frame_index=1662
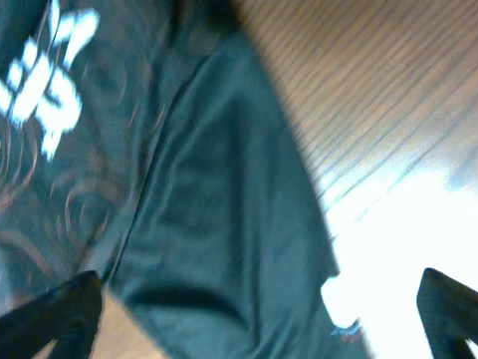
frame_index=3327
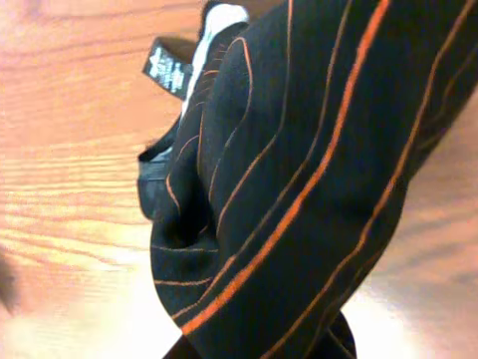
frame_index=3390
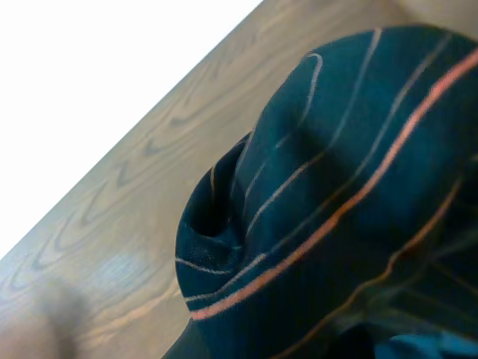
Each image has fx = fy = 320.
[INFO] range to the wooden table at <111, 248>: 624 mm
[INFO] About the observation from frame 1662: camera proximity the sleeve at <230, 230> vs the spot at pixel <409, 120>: the spot at pixel <409, 120>
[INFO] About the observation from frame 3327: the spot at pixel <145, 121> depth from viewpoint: 280 mm
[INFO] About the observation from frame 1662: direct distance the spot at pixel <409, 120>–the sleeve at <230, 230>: 124 mm
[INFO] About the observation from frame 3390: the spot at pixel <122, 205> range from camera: 635 mm
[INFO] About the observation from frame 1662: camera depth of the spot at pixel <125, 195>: 228 mm
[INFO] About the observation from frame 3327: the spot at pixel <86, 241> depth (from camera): 331 mm
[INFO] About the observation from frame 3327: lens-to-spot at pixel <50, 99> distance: 310 mm
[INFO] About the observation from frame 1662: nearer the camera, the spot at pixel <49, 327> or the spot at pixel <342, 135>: the spot at pixel <49, 327>
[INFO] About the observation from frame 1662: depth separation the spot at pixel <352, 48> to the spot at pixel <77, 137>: 64 mm
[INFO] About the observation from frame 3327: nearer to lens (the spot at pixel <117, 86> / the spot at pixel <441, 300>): the spot at pixel <441, 300>
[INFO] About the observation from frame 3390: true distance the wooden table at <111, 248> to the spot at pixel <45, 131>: 260 mm
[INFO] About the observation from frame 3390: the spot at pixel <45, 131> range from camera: 638 mm
